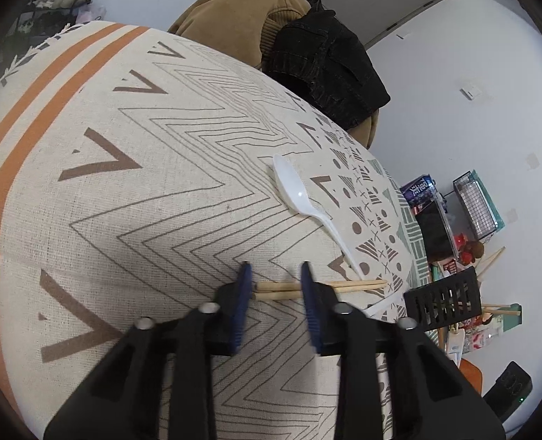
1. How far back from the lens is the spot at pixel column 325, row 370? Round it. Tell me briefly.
Maybe 13 cm.
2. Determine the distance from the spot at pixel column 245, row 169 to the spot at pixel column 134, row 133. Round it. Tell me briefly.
Roughly 8 cm.
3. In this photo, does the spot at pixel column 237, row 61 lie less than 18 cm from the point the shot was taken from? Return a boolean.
false
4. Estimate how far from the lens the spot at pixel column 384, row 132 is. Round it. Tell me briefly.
Somewhere near 104 cm.
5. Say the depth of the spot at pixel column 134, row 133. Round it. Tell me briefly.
11 cm from the camera.
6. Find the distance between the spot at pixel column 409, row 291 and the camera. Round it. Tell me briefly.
I'd estimate 28 cm.
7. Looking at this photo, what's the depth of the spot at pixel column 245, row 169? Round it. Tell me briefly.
The spot at pixel column 245, row 169 sits about 15 cm away.
